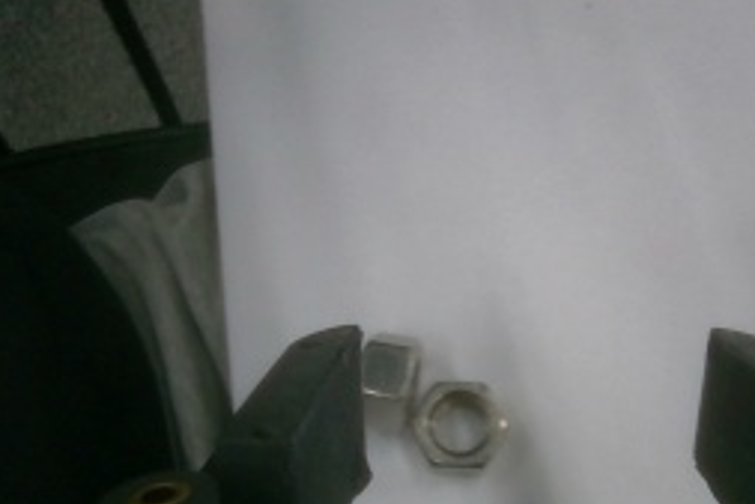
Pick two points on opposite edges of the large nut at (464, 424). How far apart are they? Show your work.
True size ≈ 2.2 cm
Edge pixels: (413, 424), (505, 424)
Size in the image = 505 - 413 = 92 px
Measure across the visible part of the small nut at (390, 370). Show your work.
True size ≈ 1.5 cm
Edge pixels: (390, 335), (390, 398)
Size in the image = 398 - 335 = 63 px
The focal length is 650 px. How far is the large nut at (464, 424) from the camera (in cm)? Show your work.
Depth = focal length * true size / size in the image = 650 * 2.2 / 92 = 15.5 cm
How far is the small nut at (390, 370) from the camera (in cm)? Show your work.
Depth = focal length * true size / size in the image = 650 * 1.5 / 63 = 15.5 cm
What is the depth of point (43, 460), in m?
0.176
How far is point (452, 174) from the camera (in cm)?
18.5
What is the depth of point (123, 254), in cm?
24.9
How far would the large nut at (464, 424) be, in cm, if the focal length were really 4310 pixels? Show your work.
Depth = focal length * true size / size in the image = 4310 * 2.2 / 92 = 103.1 cm
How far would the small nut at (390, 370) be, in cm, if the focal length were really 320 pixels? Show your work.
Depth = focal length * true size / size in the image = 320 * 1.5 / 63 = 7.6 cm
